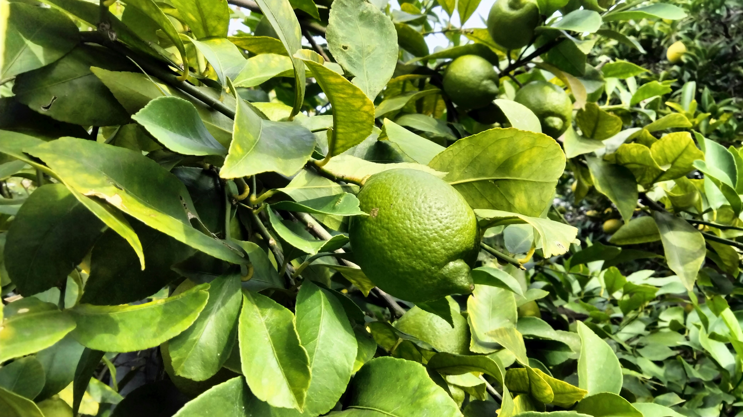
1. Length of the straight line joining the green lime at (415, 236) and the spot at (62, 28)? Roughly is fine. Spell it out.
twenty-one centimetres
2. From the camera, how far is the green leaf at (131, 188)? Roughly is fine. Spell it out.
twenty-three centimetres
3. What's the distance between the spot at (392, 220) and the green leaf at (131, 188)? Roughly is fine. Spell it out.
twelve centimetres
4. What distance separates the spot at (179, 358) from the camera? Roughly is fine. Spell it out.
twenty-three centimetres
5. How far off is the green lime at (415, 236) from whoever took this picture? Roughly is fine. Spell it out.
twenty-six centimetres
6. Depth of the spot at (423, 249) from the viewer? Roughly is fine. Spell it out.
twenty-six centimetres
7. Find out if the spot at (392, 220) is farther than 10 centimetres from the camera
yep
